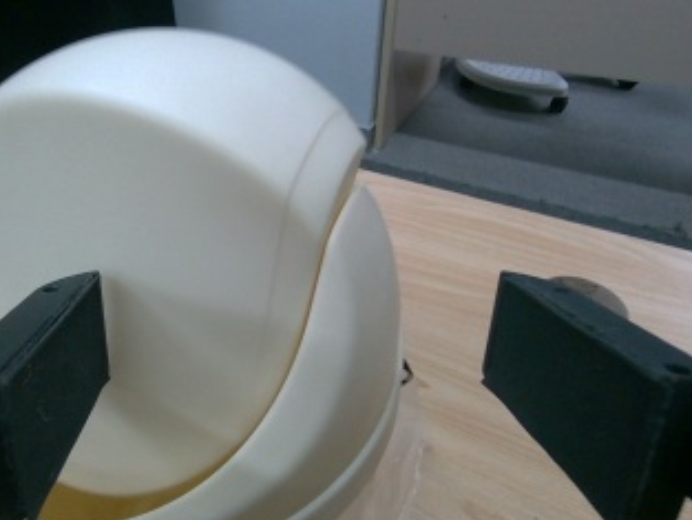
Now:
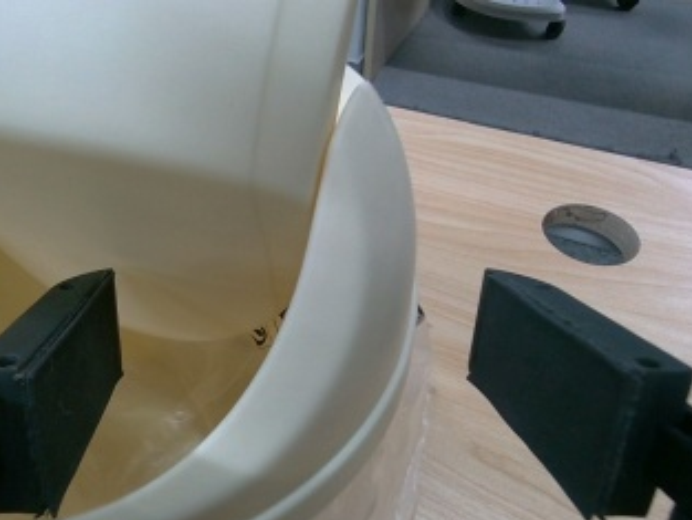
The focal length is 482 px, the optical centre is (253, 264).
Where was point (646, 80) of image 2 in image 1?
[649, 155]
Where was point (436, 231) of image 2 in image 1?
[436, 296]
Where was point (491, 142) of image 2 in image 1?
[490, 215]
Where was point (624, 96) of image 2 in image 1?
[628, 169]
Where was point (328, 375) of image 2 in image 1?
[324, 417]
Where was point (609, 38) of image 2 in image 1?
[611, 114]
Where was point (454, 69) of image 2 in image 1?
[462, 138]
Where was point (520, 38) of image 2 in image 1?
[525, 111]
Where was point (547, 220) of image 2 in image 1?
hidden
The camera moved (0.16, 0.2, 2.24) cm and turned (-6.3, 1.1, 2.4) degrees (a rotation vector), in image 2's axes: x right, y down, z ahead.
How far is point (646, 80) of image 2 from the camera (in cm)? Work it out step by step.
Match in image 1: (649, 155)
Lens distortion: small
Without the rotation = (649, 155) rotated by (6.3, -1.1, -2.4) degrees = (640, 83)
Shift in x = 640 - 646 = -6 px, too small to triangulate
Depth by eye ≈ 135.2 cm
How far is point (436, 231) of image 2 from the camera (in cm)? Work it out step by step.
Match in image 1: (436, 296)
Lens distortion: small
Without the rotation = (436, 296) rotated by (6.3, -1.1, -2.4) degrees = (425, 235)
Shift in x = 425 - 436 = -11 px
Pixels from centre = 425 - 253 = 172 px
Depth = (focal length × move right - pixels from centre × move ahead) / shift = (482 × 0.16 - 172 × 2.24) / (-11) = (77.12 - 385.28) / (-11) = -308.16 / (-11) = 28.0 cm
